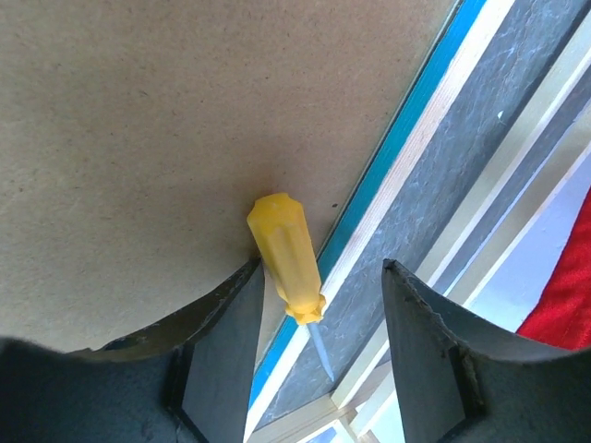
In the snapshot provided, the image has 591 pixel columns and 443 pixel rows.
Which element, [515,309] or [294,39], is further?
[515,309]

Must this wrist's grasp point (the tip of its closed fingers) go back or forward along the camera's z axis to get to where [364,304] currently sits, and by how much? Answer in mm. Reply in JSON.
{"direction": "forward", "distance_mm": 121}

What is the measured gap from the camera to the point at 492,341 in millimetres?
70

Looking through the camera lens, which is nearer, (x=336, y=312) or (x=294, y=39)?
(x=294, y=39)

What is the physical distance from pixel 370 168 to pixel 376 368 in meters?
0.215

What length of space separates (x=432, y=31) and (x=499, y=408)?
11.7 centimetres

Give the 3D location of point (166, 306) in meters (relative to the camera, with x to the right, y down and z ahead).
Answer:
(-0.043, 0.029, 0.139)

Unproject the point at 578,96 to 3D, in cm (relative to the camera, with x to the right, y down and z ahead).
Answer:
(14.8, -6.5, 19.6)

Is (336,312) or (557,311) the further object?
(336,312)

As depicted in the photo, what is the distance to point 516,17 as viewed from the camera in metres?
0.165

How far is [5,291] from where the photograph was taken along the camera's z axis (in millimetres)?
101

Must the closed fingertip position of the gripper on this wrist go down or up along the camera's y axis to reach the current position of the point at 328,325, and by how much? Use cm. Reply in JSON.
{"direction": "down", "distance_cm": 5.0}

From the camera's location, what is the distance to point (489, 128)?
215mm

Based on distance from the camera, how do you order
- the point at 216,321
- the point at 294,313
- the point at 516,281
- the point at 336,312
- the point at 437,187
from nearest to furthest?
the point at 216,321, the point at 294,313, the point at 437,187, the point at 336,312, the point at 516,281

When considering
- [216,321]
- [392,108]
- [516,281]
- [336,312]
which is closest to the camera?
[216,321]

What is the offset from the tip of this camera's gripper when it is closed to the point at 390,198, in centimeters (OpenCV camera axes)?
(2.8, -2.6, 1.0)

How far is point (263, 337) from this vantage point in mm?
196

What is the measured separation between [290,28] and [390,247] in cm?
16.3

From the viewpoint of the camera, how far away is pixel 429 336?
7.7 cm

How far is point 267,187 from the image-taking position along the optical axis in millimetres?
130

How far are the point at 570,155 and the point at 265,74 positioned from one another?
0.179 metres

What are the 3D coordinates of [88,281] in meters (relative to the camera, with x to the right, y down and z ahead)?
(-0.056, 0.016, 0.113)

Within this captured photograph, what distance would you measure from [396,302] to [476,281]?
0.512 feet

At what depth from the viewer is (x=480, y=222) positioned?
24.2 cm

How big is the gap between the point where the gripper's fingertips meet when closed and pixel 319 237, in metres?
0.020

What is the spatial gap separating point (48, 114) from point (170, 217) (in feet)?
0.135

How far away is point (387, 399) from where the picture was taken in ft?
0.997
